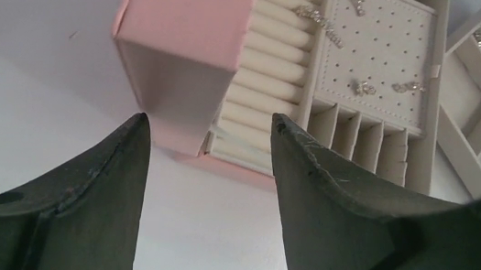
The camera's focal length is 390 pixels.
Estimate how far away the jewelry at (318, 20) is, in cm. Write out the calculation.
True size ≈ 3.9 cm
Opposite edges: (300, 6), (340, 38)
Apparent size = √((340 - 300)² + (38 - 6)²) = 51 px
Distance from the camera = focal length × true size / apparent size = 390 × 3.9 / 51 = 29.8 cm
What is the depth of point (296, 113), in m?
0.28
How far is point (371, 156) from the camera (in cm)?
28.4
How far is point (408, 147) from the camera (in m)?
0.30
